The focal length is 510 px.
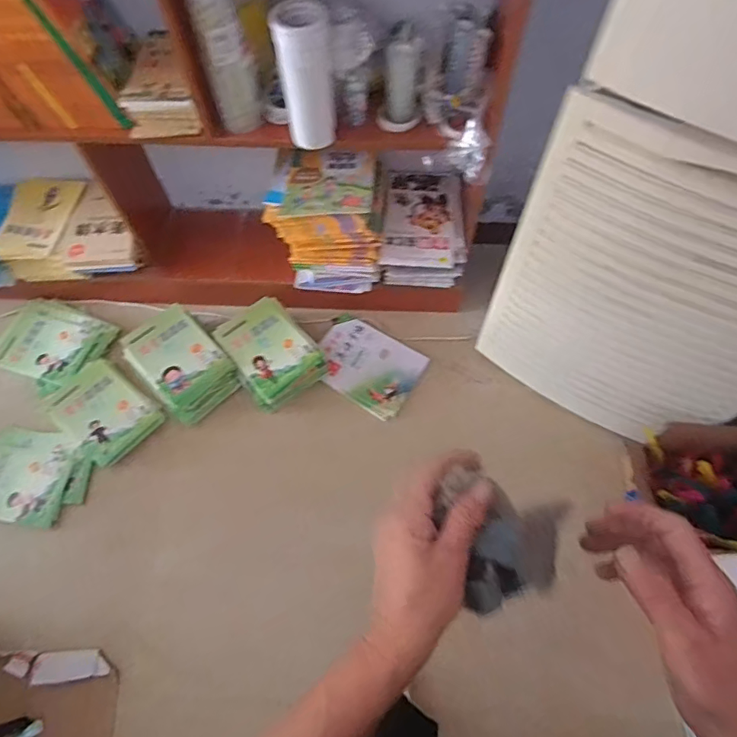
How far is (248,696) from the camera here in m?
1.330

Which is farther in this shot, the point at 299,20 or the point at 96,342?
the point at 96,342

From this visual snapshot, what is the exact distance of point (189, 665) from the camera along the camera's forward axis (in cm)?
129.4

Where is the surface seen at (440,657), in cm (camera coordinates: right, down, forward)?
(18.1, 72.6, 128.5)

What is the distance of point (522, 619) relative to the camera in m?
1.273

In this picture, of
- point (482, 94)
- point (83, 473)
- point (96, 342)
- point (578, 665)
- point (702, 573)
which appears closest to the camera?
point (702, 573)

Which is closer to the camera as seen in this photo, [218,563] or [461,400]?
[218,563]

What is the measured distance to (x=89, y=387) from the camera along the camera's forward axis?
146.9 centimetres

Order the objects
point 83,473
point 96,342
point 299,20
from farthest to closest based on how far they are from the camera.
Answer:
point 96,342, point 83,473, point 299,20

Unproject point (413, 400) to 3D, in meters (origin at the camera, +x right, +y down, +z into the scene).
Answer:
(0.136, 0.097, 1.536)

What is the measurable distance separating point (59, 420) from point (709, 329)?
1.607 metres

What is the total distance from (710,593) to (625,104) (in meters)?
0.751

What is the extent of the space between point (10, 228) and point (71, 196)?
192 millimetres

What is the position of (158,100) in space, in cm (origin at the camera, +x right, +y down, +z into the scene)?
(-43.6, -55.8, 106.4)

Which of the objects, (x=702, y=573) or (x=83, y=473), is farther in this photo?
(x=83, y=473)

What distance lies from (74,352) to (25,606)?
2.287 feet

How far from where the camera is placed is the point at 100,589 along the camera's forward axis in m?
1.280

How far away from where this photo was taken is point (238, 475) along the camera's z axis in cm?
145.2

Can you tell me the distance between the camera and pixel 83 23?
100.7 cm

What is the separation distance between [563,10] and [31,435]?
1.794m

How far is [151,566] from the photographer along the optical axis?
1.316 m

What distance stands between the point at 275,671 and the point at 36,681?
1.835 ft

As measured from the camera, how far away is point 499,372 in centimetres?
156.9
